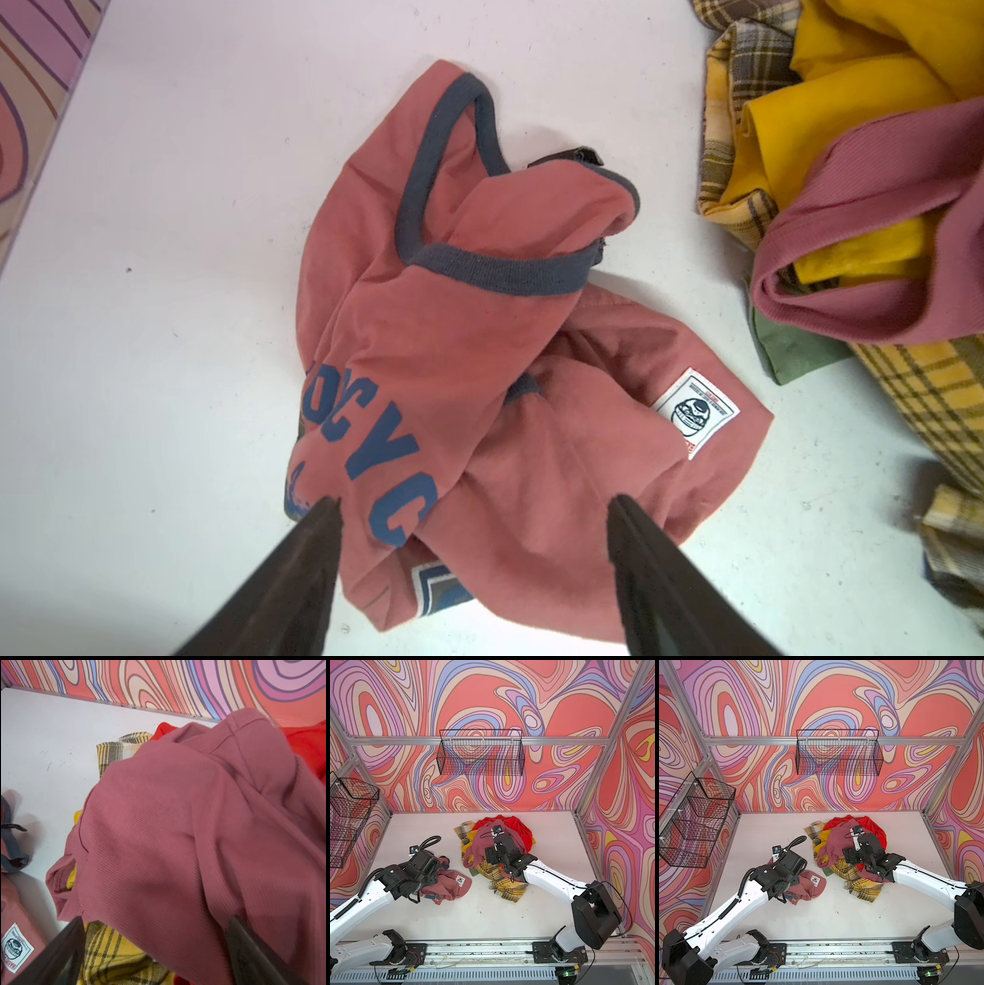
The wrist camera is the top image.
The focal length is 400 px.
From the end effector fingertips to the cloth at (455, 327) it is 0.10 metres.
